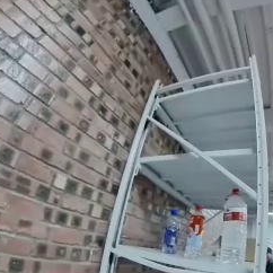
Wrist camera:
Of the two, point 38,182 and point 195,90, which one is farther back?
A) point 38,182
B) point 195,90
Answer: B
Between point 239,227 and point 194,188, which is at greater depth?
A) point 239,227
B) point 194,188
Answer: B
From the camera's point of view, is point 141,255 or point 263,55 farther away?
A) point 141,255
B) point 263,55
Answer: B
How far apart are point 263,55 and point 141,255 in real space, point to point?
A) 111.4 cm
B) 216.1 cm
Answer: B
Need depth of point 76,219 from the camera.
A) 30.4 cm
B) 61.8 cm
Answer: B
